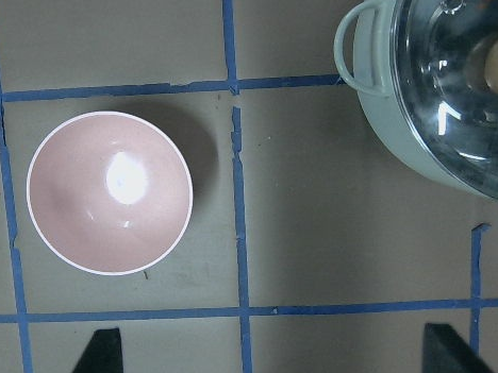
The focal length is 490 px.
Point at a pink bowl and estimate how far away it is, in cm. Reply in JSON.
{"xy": [111, 183], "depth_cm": 50.2}
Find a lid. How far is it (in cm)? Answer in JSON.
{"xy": [479, 61], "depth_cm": 43.0}
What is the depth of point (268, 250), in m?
0.513
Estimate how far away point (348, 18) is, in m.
0.359
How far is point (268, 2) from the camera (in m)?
0.477
